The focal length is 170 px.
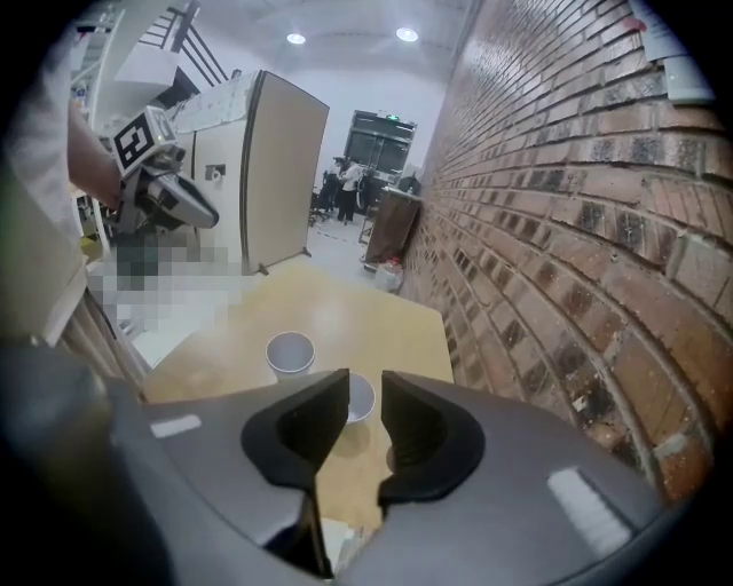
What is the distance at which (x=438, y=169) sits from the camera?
159.2 centimetres

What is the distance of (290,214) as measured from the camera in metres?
1.76

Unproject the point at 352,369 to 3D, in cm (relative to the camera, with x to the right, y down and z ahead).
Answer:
(-3.0, 17.9, 35.0)

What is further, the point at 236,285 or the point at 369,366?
the point at 236,285

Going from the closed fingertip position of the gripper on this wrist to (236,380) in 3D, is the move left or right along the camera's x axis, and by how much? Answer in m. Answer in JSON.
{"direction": "left", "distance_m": 0.233}

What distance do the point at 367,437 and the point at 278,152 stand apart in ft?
6.30

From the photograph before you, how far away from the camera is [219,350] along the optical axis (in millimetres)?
283

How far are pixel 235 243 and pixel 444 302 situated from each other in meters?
1.80

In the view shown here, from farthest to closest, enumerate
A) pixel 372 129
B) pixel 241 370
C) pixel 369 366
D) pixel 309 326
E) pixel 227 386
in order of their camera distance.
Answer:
pixel 372 129
pixel 309 326
pixel 369 366
pixel 241 370
pixel 227 386

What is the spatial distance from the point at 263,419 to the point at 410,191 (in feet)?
9.68

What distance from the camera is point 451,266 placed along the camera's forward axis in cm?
65.4

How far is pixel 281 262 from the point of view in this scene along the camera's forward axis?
194.2cm

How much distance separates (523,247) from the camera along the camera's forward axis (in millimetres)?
286

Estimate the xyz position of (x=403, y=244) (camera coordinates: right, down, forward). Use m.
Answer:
(0.451, -0.503, 2.030)

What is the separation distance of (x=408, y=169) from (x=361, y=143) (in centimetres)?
161.0

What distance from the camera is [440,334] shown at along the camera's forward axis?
518 millimetres

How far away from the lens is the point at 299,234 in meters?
2.05

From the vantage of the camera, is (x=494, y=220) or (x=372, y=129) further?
(x=372, y=129)

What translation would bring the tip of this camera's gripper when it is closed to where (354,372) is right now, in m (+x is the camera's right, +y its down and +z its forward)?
(-0.018, 0.131, 0.238)

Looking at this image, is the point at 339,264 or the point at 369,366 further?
the point at 339,264

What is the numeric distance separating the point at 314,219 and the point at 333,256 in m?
1.72

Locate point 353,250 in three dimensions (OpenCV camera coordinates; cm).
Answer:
(-21.7, -60.1, 285.0)

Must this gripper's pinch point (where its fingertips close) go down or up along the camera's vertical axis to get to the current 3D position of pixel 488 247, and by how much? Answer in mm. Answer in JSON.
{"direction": "up", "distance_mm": 162}

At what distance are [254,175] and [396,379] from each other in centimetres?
171.7

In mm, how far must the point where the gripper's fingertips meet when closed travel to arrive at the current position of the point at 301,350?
214

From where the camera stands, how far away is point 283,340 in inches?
10.62

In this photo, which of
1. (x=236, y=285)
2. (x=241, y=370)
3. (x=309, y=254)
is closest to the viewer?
(x=241, y=370)
